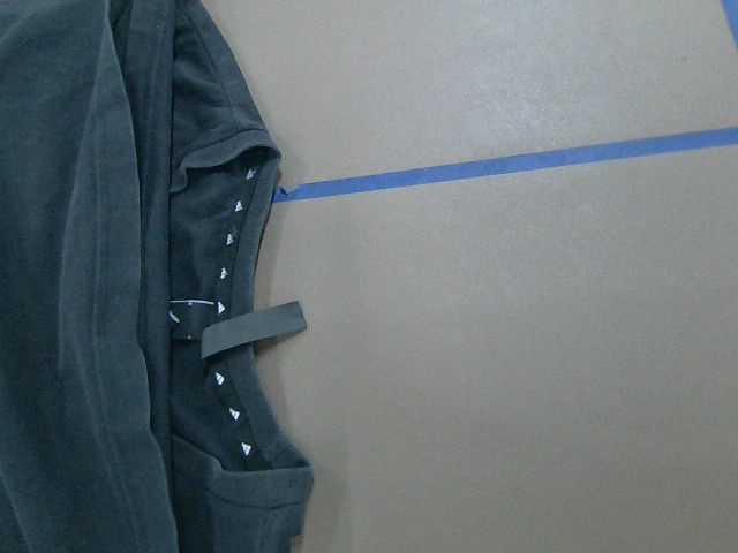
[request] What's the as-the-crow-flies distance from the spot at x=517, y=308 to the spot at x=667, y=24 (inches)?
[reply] Approximately 7.6 inches.
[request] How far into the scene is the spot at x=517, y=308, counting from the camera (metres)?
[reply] I'd say 0.269 metres.
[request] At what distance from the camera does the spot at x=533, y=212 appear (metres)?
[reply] Roughly 0.284 metres from the viewpoint.
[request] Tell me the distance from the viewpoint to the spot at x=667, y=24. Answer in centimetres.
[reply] I'd estimate 30.8 centimetres.
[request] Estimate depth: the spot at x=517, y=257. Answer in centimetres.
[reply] Looks like 27.8 centimetres.
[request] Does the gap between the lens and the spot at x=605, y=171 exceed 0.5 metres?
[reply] no
